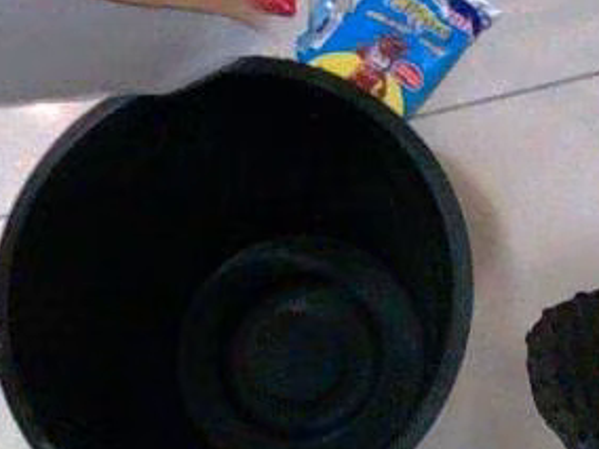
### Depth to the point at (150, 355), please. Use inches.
25.0 in from the camera.

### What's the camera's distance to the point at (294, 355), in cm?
Around 67.1 cm.

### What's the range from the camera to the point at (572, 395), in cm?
Somewhere near 10.0 cm.

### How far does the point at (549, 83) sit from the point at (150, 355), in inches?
Approximately 14.8 in.

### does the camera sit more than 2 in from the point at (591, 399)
Yes

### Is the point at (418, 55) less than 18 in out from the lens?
No

